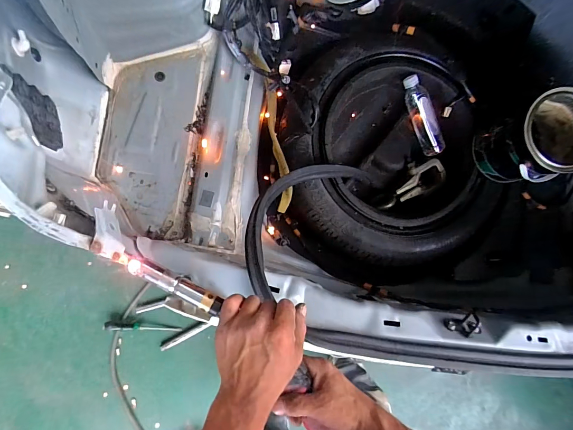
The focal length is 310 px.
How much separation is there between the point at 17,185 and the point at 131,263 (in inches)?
5.13

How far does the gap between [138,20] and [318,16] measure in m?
0.50

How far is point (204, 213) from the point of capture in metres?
0.67

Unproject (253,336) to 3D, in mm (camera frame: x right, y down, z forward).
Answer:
(-35, 126, 315)

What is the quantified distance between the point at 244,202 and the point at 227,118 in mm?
193

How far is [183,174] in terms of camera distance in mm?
695

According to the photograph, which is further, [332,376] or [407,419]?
[407,419]

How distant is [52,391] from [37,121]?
3.492 ft

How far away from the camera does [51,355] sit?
1.09m

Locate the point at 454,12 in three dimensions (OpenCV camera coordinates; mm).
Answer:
(428, -515, 818)

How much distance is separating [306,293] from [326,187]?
29.1 cm

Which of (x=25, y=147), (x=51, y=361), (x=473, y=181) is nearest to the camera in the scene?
(x=25, y=147)

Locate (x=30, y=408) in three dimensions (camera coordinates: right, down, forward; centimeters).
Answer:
(-91.7, 69.2, 106.6)

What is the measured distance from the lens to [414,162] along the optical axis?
0.81 m

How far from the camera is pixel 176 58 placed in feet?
2.34

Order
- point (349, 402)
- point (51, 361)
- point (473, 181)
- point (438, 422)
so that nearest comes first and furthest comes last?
point (349, 402)
point (473, 181)
point (51, 361)
point (438, 422)

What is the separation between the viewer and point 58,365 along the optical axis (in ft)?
3.57

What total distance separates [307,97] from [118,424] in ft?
4.17

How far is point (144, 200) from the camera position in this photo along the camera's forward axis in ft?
2.22

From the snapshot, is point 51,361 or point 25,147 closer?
point 25,147

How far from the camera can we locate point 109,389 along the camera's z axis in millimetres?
1089

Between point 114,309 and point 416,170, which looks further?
point 114,309

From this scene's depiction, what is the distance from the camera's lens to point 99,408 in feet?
3.56
